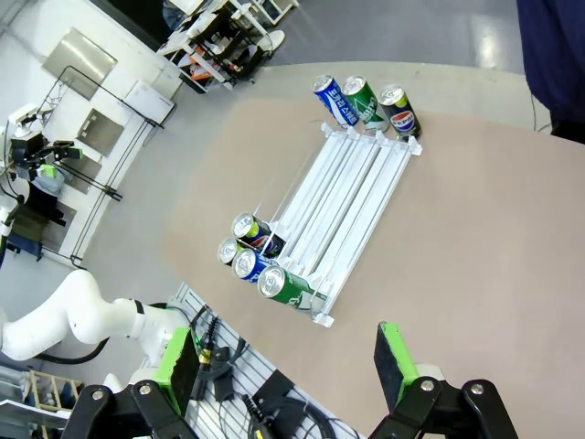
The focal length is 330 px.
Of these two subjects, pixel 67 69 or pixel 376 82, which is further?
pixel 67 69

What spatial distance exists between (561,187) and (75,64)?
459.2 centimetres

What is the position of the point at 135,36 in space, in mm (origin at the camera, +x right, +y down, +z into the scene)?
(-2066, -2513, 3497)

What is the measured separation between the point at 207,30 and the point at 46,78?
2.316 metres

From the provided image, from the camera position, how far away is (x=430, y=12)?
1972 millimetres

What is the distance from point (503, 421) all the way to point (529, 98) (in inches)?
74.07

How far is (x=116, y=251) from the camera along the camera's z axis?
10.767 feet

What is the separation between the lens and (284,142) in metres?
0.843

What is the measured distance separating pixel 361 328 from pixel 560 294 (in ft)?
1.084

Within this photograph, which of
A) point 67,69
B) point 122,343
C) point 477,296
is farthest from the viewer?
point 67,69

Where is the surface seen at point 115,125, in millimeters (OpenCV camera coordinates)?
(-2324, -1338, 3778)

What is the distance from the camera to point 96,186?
3834 mm

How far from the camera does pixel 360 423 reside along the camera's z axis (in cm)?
46.4

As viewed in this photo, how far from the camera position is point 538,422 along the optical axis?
1.018ft

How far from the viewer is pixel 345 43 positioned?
2367mm

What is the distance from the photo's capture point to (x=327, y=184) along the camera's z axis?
2.268ft

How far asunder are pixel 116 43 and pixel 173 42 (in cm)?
132.7

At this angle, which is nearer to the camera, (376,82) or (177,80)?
(376,82)

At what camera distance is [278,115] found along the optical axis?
909 millimetres

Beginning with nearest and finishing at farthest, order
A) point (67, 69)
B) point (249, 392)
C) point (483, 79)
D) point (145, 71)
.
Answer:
point (249, 392) < point (483, 79) < point (67, 69) < point (145, 71)

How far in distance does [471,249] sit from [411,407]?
18.40 inches

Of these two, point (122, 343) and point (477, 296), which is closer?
point (477, 296)

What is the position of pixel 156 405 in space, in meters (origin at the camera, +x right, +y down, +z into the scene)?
(-0.041, 0.053, 0.085)
